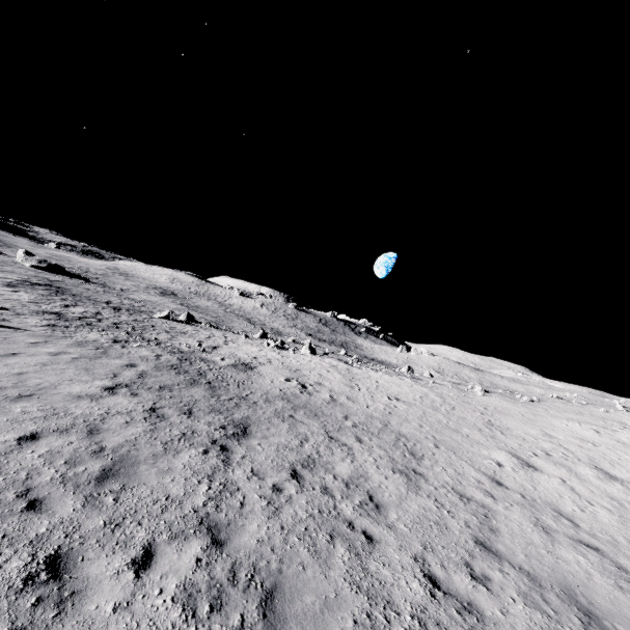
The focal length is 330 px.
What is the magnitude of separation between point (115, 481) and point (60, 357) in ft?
28.9

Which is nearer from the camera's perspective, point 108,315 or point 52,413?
point 52,413

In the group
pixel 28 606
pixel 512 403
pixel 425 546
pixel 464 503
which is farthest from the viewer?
pixel 512 403

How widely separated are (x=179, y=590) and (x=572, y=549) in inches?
344

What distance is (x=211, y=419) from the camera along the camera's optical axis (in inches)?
403

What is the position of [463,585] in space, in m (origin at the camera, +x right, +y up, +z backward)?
(2.61, -4.80, -5.81)

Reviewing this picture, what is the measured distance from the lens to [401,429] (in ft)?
45.9

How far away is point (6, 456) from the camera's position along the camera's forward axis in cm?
593

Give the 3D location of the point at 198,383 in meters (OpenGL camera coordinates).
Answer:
(-4.90, -2.93, -13.79)

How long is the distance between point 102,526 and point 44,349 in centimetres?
1109

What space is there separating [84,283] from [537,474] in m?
64.2

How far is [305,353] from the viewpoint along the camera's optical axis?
35.1 metres

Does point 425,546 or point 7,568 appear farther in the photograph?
point 425,546

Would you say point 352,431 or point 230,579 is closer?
point 230,579

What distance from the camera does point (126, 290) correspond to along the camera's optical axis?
64750 mm

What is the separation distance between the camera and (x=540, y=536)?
806 centimetres

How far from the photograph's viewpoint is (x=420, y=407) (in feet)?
59.9

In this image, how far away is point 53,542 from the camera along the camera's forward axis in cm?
447

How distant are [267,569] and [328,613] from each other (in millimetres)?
1075

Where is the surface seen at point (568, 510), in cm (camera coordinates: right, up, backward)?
(735, -571, -970)

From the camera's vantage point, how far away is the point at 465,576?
6.06 m

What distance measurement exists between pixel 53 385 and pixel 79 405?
1.66 meters

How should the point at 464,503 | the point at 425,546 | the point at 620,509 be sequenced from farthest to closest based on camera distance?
the point at 620,509, the point at 464,503, the point at 425,546
